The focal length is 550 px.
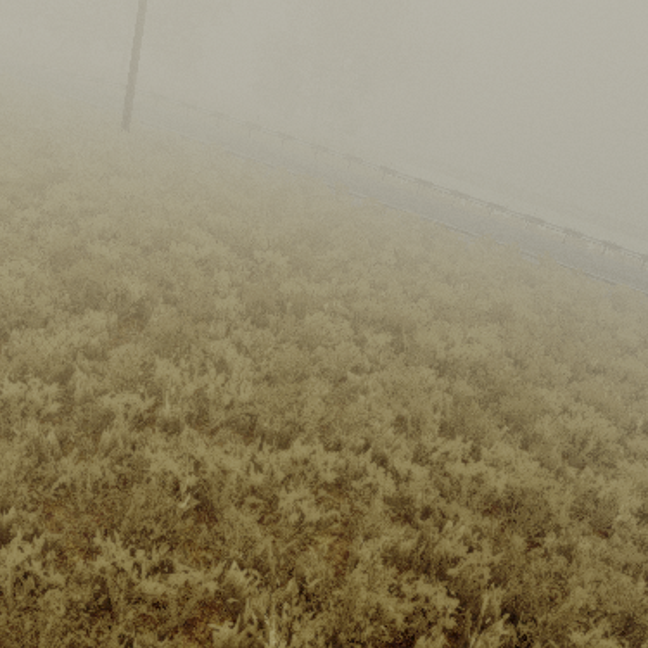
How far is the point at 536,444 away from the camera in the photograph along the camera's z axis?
7.09 metres

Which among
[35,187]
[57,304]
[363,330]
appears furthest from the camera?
[35,187]

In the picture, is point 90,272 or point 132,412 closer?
point 132,412

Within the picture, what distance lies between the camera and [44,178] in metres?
10.7

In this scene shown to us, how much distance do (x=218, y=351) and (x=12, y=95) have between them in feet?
59.5

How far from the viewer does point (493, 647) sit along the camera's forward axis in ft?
13.2

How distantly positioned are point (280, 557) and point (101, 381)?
2843mm

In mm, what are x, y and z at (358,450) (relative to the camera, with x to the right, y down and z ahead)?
(383, 1383, 6101)

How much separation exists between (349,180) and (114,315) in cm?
2000

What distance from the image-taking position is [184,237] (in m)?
9.93

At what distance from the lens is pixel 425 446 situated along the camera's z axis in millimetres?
6357

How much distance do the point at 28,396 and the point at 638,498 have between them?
6.34m

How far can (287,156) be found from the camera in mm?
26947

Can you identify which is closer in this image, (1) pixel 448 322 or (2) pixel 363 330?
(2) pixel 363 330

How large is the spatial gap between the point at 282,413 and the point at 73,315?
2.93 meters

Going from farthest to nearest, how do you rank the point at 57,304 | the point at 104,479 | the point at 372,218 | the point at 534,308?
1. the point at 372,218
2. the point at 534,308
3. the point at 57,304
4. the point at 104,479

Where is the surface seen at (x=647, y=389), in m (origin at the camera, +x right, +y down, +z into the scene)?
(6.01, 1.21, 10.20)

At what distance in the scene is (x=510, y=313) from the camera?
11921 millimetres

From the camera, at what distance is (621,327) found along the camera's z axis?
14.1 m

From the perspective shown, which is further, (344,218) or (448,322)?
(344,218)

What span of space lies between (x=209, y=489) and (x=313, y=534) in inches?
41.0
